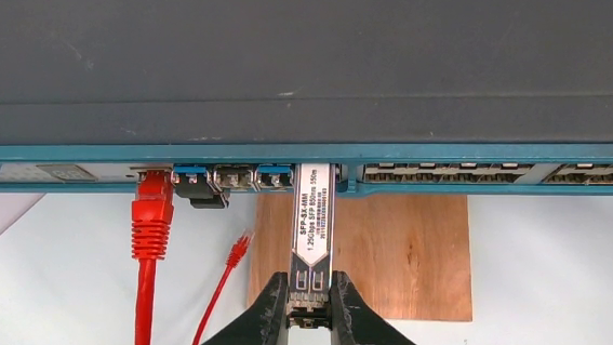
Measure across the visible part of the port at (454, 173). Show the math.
True size ≈ 5.8 cm
Edges: (363, 173), (525, 173)
Size in pixels = 525 − 363 = 162 px
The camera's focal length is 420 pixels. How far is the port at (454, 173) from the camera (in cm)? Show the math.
Depth = focal length × true size / size in pixels = 420 × 5.8 / 162 = 15.0 cm
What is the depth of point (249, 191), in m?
0.16
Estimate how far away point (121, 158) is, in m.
0.14
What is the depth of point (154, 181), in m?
0.16
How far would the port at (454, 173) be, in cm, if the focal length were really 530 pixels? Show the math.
Depth = focal length × true size / size in pixels = 530 × 5.8 / 162 = 19.0 cm
